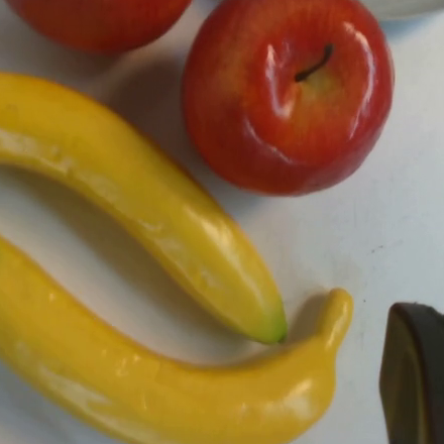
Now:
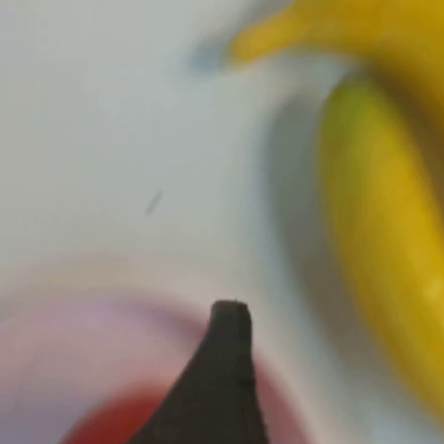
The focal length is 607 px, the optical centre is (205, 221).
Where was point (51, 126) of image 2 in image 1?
out of view
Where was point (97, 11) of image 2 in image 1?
out of view
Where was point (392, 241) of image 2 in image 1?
[22, 343]
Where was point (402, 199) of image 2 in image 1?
[19, 298]
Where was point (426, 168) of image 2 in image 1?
[57, 239]
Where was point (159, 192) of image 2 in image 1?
out of view
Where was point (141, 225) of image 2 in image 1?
out of view
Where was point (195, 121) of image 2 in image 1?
out of view
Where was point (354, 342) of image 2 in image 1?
[54, 425]
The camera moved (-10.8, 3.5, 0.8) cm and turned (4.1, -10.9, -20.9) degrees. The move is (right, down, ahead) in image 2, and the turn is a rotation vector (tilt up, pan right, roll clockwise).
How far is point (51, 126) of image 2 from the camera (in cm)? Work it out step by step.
Match in image 1: out of view, so can't triangulate
Depth by eye ≈ 27.0 cm
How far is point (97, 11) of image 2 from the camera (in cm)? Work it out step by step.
Match in image 1: out of view, so can't triangulate
Depth by eye ≈ 27.0 cm
